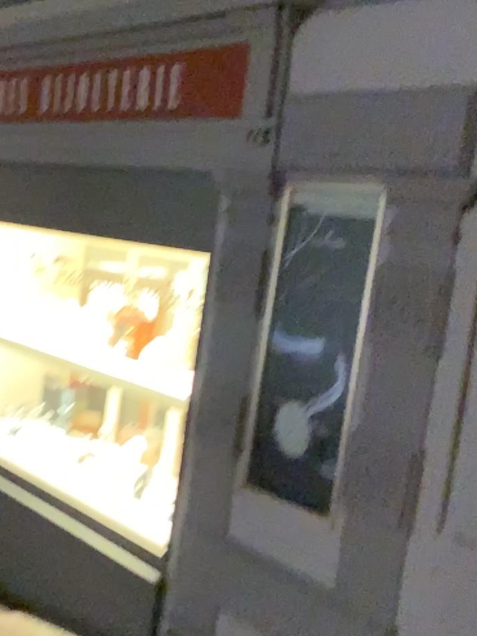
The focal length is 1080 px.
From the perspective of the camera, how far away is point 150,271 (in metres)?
4.55

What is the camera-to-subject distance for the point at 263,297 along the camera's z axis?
3.93 metres

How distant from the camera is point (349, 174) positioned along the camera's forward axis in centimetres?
362

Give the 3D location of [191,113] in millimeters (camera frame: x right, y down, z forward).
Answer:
(-190, -820, 4355)

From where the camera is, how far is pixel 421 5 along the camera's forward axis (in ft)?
11.3

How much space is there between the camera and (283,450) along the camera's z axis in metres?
3.84

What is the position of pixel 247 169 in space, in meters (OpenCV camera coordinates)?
(0.03, -0.56, 4.12)

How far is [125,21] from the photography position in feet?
15.2

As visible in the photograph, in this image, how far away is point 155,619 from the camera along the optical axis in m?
4.20

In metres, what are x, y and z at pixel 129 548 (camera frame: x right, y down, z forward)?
(-0.48, 1.03, 4.81)

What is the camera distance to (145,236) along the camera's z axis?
4.65m

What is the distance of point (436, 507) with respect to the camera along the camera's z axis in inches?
128
